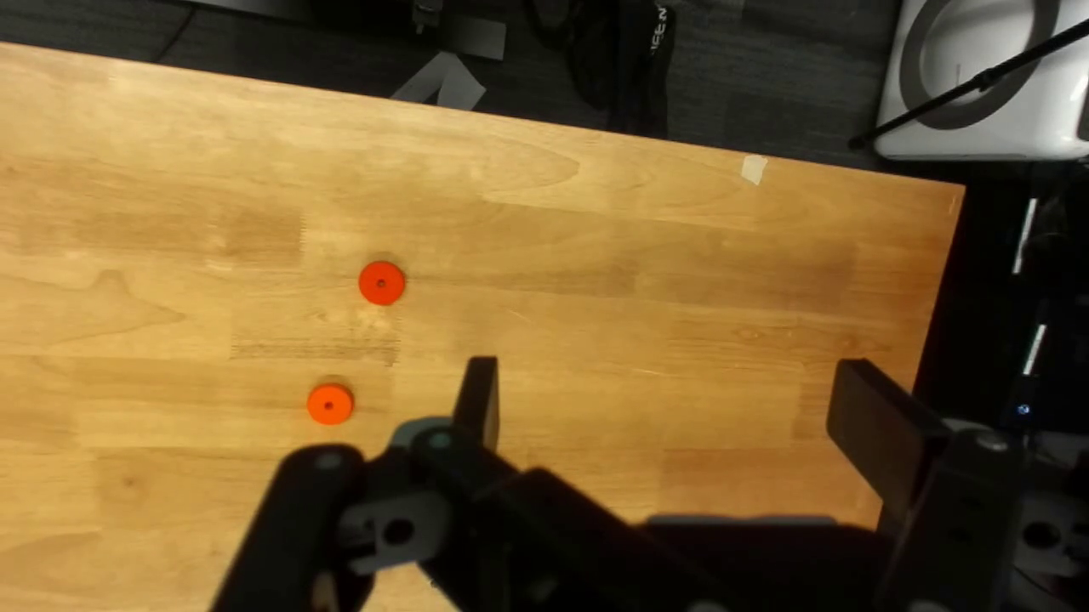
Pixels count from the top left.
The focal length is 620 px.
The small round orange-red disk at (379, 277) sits 20 in from the camera.
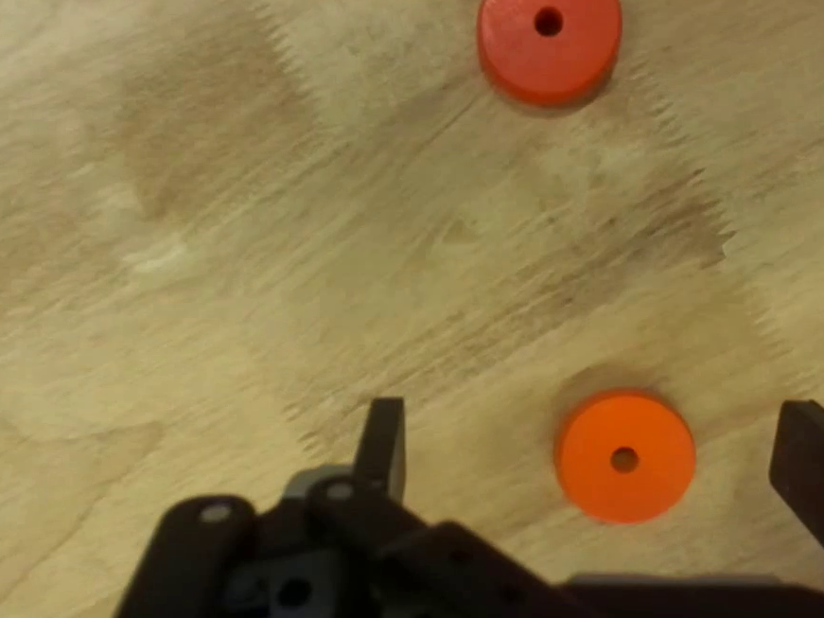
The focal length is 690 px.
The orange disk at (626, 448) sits 7 in from the camera.
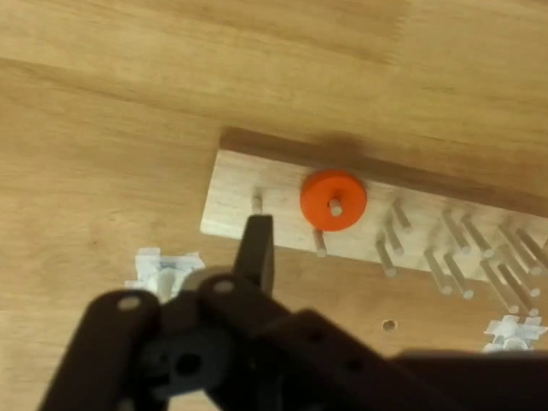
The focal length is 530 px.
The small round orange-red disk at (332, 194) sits 11 in from the camera.
